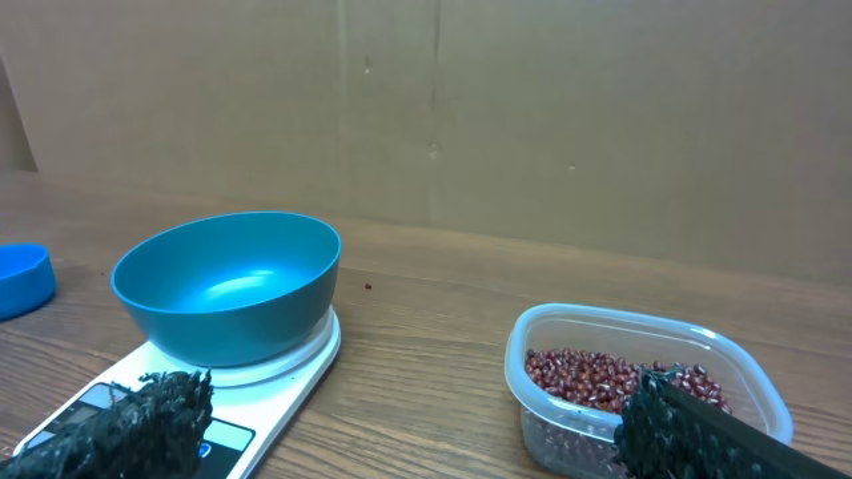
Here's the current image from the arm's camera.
**Question:** Suppose the lens faces north horizontally: is the white scale at <261, 391> more to the west or east of the image centre?
A. east B. west
**Answer:** B

**Question:** Suppose the picture is shown in a mirror. Does the white scale at <261, 391> then appear on the left?
A. yes B. no
**Answer:** B

